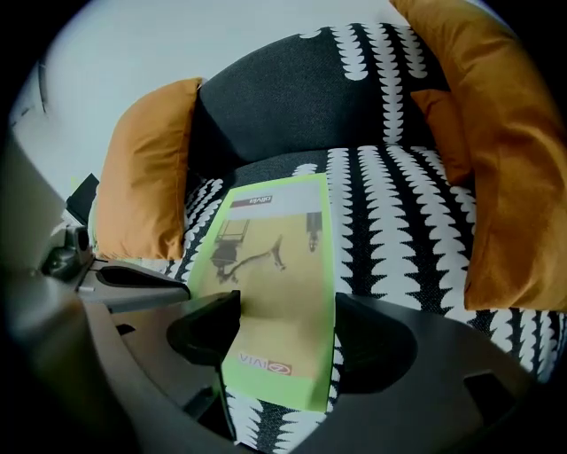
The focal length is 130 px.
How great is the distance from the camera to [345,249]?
0.141m

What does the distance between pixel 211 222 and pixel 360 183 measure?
273 millimetres

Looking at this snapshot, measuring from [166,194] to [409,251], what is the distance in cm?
37.9

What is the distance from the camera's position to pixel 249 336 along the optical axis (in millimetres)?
94

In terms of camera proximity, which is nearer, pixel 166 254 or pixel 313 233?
pixel 313 233

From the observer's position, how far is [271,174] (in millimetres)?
282

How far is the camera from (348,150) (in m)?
0.263

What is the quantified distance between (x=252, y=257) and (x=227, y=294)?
49mm

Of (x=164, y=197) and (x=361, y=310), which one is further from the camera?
(x=164, y=197)

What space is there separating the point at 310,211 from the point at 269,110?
0.285 m

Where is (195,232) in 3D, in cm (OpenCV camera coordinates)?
(-17.6, 1.3, 23.0)

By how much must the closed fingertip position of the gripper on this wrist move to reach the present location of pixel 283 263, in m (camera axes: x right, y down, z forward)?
(0.004, -0.020, 0.009)

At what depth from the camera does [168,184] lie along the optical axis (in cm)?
21.1

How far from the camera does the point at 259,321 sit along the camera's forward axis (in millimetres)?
95

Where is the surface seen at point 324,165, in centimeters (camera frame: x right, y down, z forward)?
(8.0, -12.5, 25.7)

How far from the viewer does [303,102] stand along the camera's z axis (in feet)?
0.741

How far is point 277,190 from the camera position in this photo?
177 mm

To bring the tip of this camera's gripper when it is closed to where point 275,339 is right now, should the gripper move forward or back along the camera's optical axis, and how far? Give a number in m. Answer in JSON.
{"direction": "back", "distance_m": 0.023}

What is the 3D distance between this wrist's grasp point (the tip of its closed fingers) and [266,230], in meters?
0.062

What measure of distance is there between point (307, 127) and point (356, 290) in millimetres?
324

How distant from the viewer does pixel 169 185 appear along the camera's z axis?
213 mm

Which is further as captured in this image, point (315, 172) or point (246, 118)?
point (246, 118)

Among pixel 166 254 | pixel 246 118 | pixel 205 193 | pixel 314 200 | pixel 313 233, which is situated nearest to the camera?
pixel 313 233

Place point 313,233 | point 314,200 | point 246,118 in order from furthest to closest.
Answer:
point 246,118
point 314,200
point 313,233

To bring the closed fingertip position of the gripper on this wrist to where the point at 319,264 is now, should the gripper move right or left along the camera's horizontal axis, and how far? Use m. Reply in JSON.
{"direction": "right", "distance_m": 0.035}

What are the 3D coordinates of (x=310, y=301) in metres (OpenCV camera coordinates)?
(0.019, 0.058, 0.093)

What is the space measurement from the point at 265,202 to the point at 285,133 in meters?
0.225
